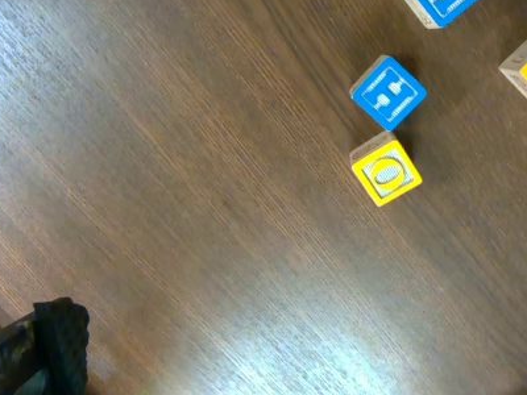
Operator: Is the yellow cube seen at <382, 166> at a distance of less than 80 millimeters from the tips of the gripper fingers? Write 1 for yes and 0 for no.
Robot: 0
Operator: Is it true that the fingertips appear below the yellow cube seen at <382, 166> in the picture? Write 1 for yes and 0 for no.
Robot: 1
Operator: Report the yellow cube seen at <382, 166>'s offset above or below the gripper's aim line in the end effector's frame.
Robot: 34 millimeters down
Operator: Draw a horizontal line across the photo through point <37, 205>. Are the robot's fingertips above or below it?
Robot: below
